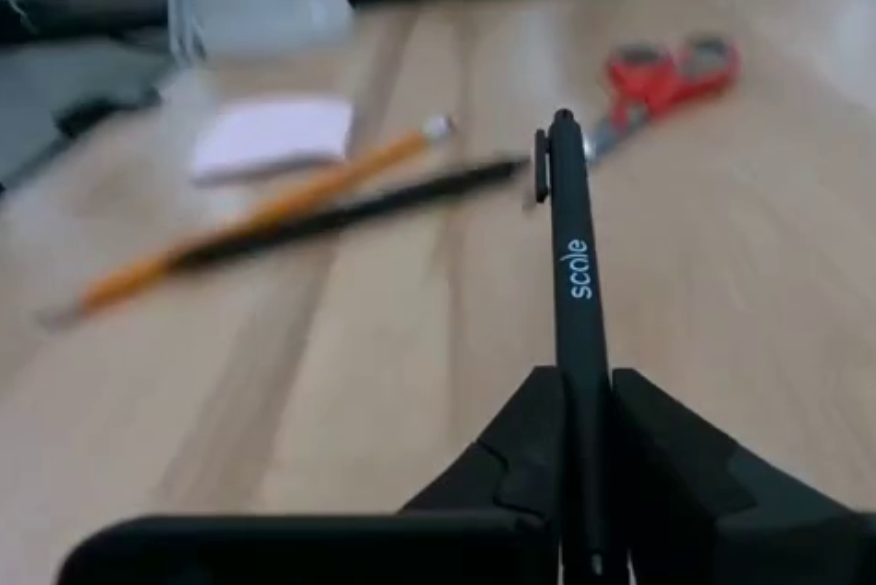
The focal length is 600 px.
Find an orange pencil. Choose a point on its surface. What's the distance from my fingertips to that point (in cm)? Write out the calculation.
Where the fingertips would meet: pixel (582, 392), depth ~ 10.9 cm
Orange pencil: pixel (142, 272), depth ~ 21.8 cm
Forward = object depth - fingertip depth = 21.8 - 10.9 = 10.9 cm
Right of the fingertips ~ -15.1 cm
Down from the fingertips ~ -2.5 cm
Total distance = sqrt(forward**2 + right**2 + down**2) = sqrt(10.9**2 + (-15.1)**2 + (-2.5)**2) = 18.8 cm
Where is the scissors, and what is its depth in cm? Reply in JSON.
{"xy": [659, 76], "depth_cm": 31.4}
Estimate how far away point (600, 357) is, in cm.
10.3
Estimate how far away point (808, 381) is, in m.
0.152
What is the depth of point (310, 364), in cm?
17.5
